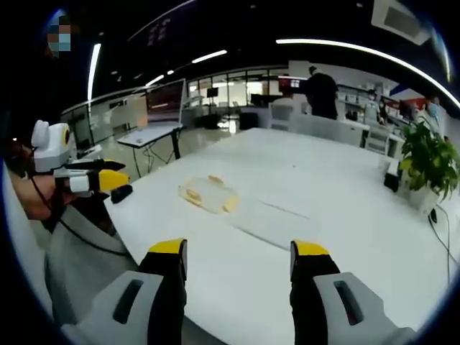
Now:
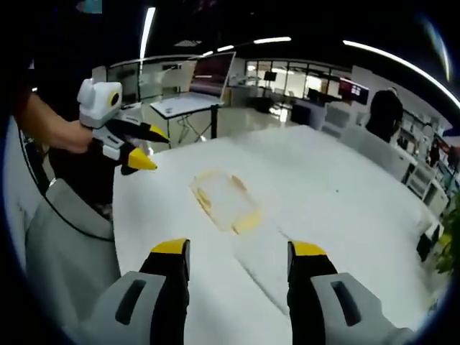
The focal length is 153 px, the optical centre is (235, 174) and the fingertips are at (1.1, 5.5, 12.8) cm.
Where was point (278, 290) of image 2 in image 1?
[275, 237]
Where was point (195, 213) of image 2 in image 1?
[188, 209]
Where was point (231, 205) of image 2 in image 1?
[215, 195]
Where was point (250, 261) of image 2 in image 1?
[244, 226]
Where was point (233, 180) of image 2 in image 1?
[211, 179]
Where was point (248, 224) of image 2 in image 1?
[234, 204]
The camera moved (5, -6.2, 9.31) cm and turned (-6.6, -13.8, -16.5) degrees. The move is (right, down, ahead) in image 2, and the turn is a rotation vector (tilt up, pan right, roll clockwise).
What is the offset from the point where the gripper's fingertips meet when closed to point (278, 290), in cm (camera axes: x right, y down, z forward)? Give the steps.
Same point in image 1: (275, 237)
Lens distortion: too large to triangulate
Depth by eye: about 18.8 cm
Right of the camera: about 7.0 cm
Down from the camera: about 18.8 cm
From the fingertips = (right, down, depth) - fingertips = (7.0, 18.8, 18.8) - (1.1, 5.5, 12.8) = (5.9, 13.3, 6.0) cm
Between the fingers? no
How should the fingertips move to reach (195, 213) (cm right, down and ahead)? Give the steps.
Same point in image 1: (188, 209)
Lens distortion: small
Without the rotation = (188, 209) rotated by (6.6, 13.8, 16.5) degrees = (221, 181)
Parallax in y = 181 - 213 = -32 px
Pixels from centre = 181 - 174 = 7 px
Depth = (focal length * move down - pixels from centre * move ahead) / parallax = (153 * (-6.2) - 7 * 9.31) / (-32) = (-948.6 - 65.17) / (-32) = -1013.77 / (-32) = 31.7 cm
Right of the camera: about -8.8 cm
Down from the camera: about 8.3 cm
From the fingertips = (right, down, depth) - fingertips = (-8.8, 8.3, 31.7) - (1.1, 5.5, 12.8) = (-9.9, 2.8, 18.9) cm
Between the fingers? no
